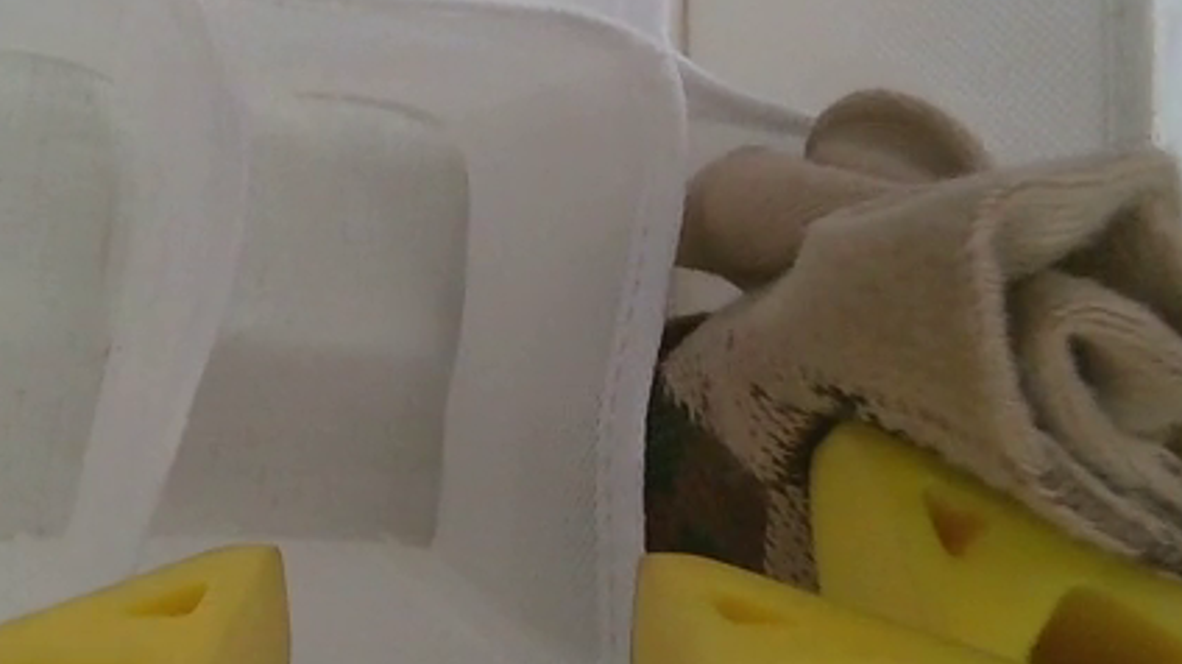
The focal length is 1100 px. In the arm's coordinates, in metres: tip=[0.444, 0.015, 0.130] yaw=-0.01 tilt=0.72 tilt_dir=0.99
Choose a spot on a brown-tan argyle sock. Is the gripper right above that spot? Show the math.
Brown-tan argyle sock: pixel (1032, 322)
Spot straight below the gripper: (189, 470)
Error right in the picture ≈ 0.036 m
Error up in the picture ≈ 0.023 m
Picture right, in the arm's axes = (cos(yaw), sin(yaw)) = (cos(-0.01), sin(-0.01)) = (1.000, -0.010)
Picture up, in the arm's axes = (-sin(yaw), cos(yaw)) = (0.010, 1.000)
Move = error right * picture right + error up * picture up = 0.036 * (1.000, -0.010) + 0.023 * (0.010, 1.000) = (0.036, 0.023) m
New position = tip + move = (0.444, 0.015) + (0.036, 0.023) = (0.480, 0.038) m
Distance to move = sqrt(0.036^2 + 0.023^2) = 0.043 m
Lined up (within 0.02 m)? 0.043 >= 0.02, so no
